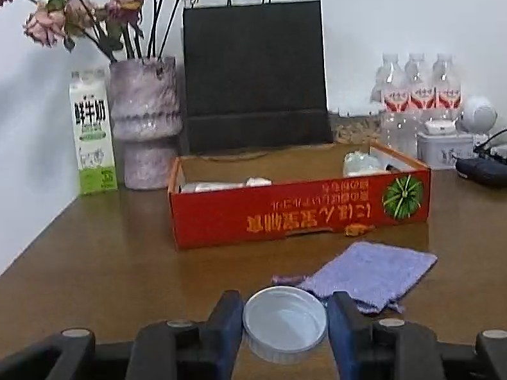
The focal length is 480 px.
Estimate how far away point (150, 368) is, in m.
0.080
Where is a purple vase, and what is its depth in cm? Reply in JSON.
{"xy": [143, 86], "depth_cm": 80.4}
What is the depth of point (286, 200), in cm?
56.5
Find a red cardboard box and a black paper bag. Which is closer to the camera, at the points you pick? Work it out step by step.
Red cardboard box: at (307, 196), depth ~ 56.8 cm
Black paper bag: at (253, 60), depth ~ 83.3 cm
Compare the depths: 56.8 < 83.3
Closer: red cardboard box
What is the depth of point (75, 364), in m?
0.080
